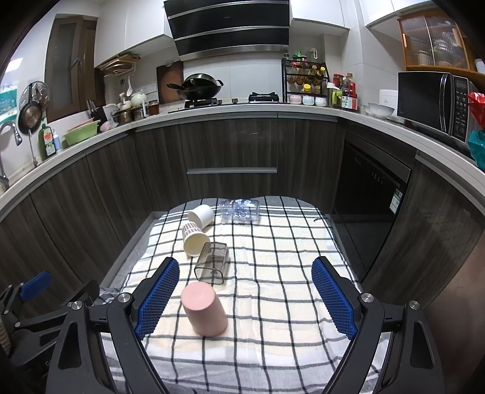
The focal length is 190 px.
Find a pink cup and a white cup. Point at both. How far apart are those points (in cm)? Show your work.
Pink cup: at (208, 318), depth ≈ 26.5 cm
White cup: at (201, 215), depth ≈ 55.9 cm
Offset in the image plane ≈ 17.5 cm
Depth offset = 55.9 - 26.5 = 29.4 cm
Total distance = sqrt(offset in the image plane^2 + depth offset^2) = sqrt(17.5^2 + 29.4^2) = 34.2 cm
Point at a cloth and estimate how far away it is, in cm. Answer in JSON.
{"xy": [280, 342], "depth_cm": 28.3}
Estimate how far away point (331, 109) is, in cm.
87.5
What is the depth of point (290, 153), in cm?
108.2
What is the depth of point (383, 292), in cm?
53.4
